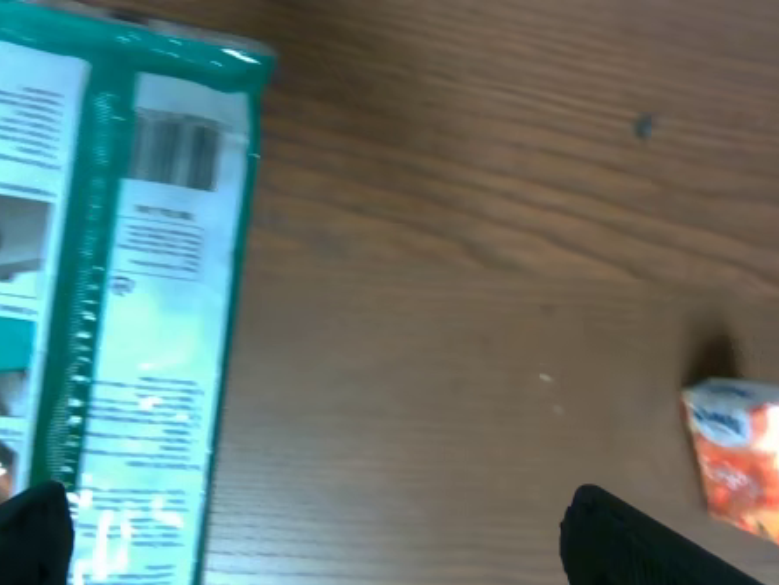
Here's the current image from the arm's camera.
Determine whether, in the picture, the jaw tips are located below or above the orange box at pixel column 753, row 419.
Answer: The jaw tips appear below the orange box at pixel column 753, row 419 in the picture.
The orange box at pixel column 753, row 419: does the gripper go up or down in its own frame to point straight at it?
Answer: In the gripper's frame, pointing straight at the orange box at pixel column 753, row 419 requires the gripper to move down.
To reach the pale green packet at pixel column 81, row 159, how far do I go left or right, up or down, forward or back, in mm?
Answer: Move the gripper 96 mm left, 28 mm up and 160 mm forward.
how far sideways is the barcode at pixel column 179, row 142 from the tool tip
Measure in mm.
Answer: Probably 58 mm left.
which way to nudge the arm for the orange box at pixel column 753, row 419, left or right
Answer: Looks like right.
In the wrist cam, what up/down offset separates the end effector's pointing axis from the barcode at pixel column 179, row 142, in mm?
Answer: Offset is 33 mm up.
